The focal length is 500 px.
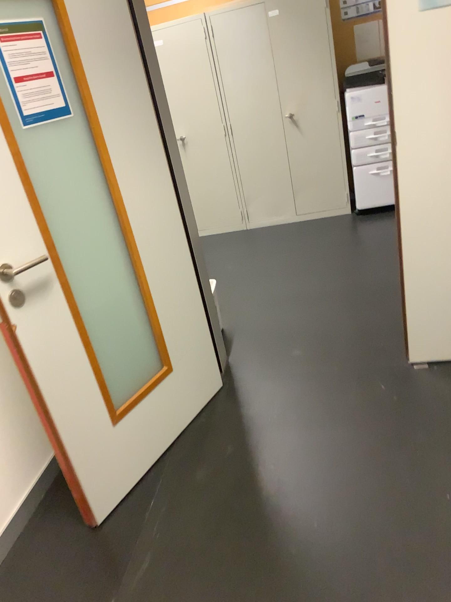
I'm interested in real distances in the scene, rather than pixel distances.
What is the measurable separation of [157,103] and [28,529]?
69.5 inches

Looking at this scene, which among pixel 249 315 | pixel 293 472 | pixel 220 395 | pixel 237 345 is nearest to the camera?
pixel 293 472

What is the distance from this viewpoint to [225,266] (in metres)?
4.07

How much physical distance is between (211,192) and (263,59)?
49.3 inches

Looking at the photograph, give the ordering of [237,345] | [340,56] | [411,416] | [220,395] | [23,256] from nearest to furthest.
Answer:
[23,256]
[411,416]
[220,395]
[237,345]
[340,56]

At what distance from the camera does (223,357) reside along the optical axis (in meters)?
2.73

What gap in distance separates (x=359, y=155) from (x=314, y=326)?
2.13 meters

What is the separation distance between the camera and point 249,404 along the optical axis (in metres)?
2.33

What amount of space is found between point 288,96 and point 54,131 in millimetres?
3144

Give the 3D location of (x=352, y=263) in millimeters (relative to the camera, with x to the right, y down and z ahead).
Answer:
(920, -223, 3590)

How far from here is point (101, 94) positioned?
175 centimetres

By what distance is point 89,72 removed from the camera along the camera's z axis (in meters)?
1.70

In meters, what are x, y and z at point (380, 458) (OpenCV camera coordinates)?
(0.58, 0.61, 1.86)

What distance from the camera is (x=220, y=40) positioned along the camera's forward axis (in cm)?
422

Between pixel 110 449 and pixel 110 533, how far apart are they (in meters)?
0.29

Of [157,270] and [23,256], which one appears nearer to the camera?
[23,256]

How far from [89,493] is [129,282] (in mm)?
793

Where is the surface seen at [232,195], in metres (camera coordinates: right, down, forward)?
(0.08, -0.95, 4.78)

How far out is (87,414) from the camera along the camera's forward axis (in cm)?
177

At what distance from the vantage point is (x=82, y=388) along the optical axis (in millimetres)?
1748

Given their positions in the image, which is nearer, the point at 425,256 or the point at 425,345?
the point at 425,256

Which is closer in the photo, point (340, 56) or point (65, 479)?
point (65, 479)

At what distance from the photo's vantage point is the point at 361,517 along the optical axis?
5.38ft
